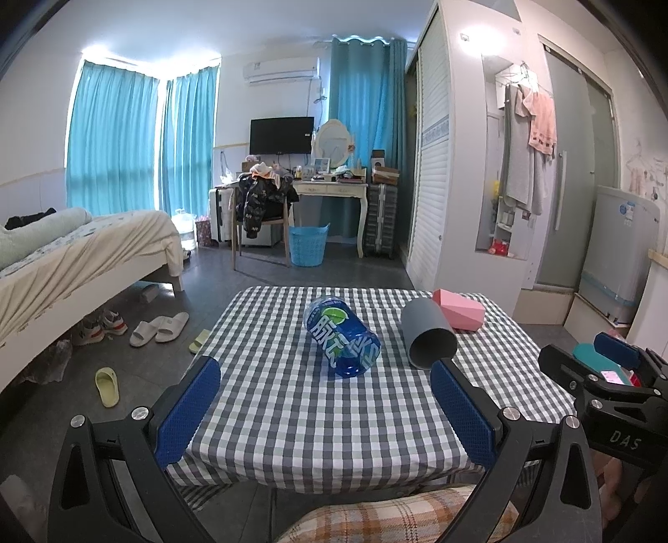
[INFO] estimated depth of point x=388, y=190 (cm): 219
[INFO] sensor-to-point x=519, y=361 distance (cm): 32
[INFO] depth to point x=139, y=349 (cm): 102
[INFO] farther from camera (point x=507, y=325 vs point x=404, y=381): point x=507, y=325
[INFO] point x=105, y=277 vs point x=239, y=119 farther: point x=239, y=119
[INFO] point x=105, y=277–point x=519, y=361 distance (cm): 157
